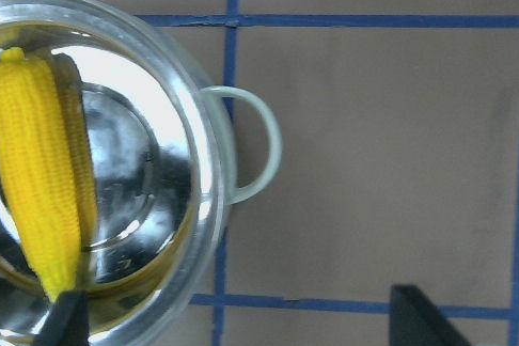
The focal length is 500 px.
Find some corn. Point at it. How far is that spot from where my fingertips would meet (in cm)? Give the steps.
Where the fingertips would meet: at (235, 298), depth: about 16.0 cm
Corn: at (45, 185), depth: about 34.3 cm
Forward = object depth - fingertip depth = 34.3 - 16.0 = 18.3 cm
Right of the fingertips: about -11.8 cm
Down from the fingertips: about -1.3 cm
Distance = sqrt(forward^2 + right^2 + down^2) = sqrt(18.3^2 + (-11.8)^2 + (-1.3)^2) = 21.8 cm
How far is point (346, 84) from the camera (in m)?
0.410
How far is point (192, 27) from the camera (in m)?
0.419
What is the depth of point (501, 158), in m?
0.401
